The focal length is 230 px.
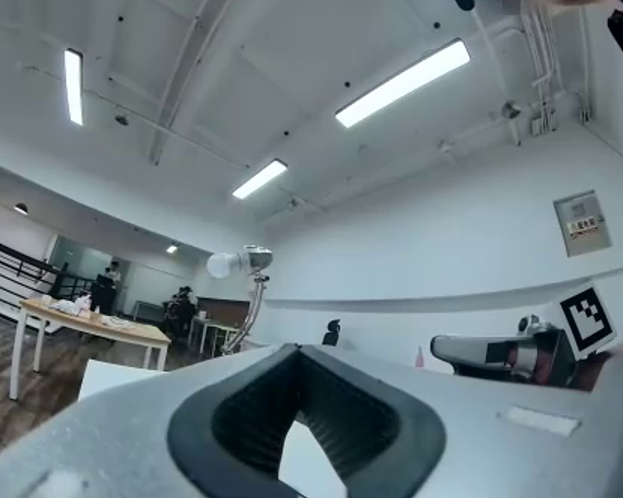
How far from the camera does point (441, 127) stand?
221.3cm

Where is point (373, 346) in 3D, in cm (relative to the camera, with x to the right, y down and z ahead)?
(75.8, 117.9, 260.6)

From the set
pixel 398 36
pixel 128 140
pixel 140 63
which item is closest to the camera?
pixel 398 36

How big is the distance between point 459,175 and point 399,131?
87.1cm

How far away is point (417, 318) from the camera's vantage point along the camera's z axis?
2355mm

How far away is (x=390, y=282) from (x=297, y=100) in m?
2.40

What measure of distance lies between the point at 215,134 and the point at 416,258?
314.4 cm

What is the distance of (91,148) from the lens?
8.554ft

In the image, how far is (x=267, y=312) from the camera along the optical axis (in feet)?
14.12

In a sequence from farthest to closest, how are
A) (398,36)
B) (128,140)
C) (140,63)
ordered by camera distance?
1. (128,140)
2. (140,63)
3. (398,36)

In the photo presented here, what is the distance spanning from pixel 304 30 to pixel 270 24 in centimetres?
32.7

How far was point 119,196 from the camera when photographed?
9.771 feet

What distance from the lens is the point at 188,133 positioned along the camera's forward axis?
2841mm

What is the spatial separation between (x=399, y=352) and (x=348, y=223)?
1.92 meters

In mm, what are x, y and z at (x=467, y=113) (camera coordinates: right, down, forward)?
(1706, -1419, 1959)

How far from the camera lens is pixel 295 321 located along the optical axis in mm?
3677

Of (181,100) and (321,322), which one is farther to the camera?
(321,322)

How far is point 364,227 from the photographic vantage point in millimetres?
3169

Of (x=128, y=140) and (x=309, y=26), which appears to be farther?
(x=128, y=140)

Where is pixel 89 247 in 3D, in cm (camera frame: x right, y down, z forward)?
(-514.7, 4.6, 390.0)

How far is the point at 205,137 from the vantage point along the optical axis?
2929 millimetres

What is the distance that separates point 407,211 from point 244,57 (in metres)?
2.57

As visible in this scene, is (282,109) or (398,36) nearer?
(398,36)
